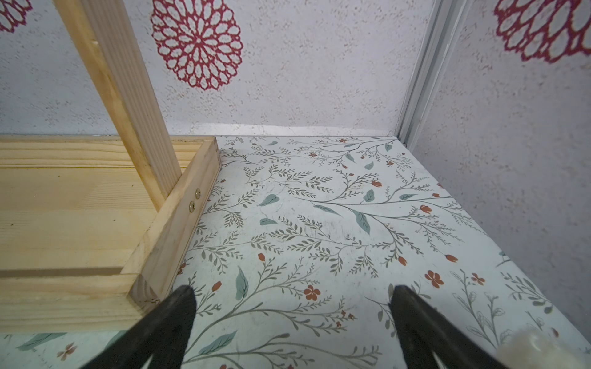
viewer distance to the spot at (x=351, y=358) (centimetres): 16.6
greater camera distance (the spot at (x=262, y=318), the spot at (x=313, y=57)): spot at (x=313, y=57)
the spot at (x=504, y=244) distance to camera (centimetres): 28.1
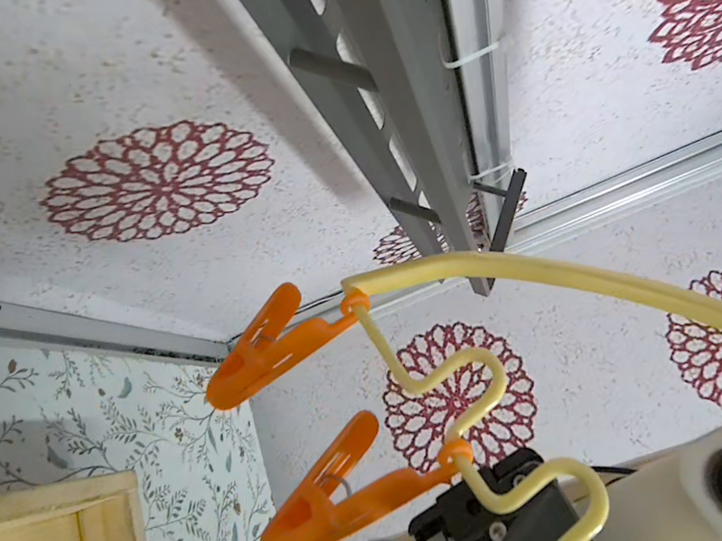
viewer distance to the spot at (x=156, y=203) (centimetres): 46.7
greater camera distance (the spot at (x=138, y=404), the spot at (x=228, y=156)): spot at (x=138, y=404)
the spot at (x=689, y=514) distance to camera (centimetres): 21.1
